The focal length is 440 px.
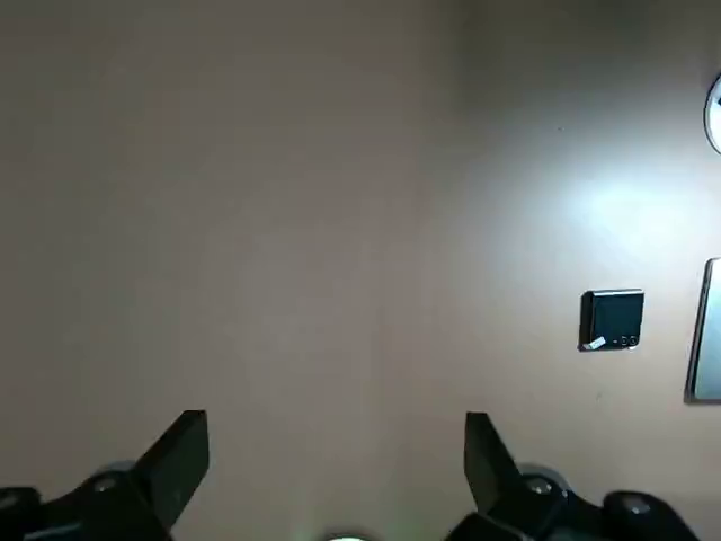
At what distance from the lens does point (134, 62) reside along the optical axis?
569mm

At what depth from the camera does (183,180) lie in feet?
1.965

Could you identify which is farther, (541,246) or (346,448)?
(346,448)

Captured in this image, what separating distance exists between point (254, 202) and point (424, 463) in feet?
1.541

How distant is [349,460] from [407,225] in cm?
37.2

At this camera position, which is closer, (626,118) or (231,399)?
(626,118)

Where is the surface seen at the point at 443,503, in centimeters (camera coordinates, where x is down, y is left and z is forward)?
(36.0, -12.8, 69.0)

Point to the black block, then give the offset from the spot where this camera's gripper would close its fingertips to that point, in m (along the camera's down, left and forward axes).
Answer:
(613,320), offset (0.013, -0.372, 0.473)

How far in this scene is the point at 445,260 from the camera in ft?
2.020

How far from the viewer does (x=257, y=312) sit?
63.4 centimetres

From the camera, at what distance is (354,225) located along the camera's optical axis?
0.608 meters

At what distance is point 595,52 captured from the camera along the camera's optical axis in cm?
56.3

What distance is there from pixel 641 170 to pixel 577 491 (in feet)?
1.629

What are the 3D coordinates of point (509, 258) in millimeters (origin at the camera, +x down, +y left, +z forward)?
(-26, -207, 615)

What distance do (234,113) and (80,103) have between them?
0.207 meters

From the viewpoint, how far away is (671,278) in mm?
620

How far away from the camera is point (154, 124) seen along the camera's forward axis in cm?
58.4

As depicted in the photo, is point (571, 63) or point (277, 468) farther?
point (277, 468)
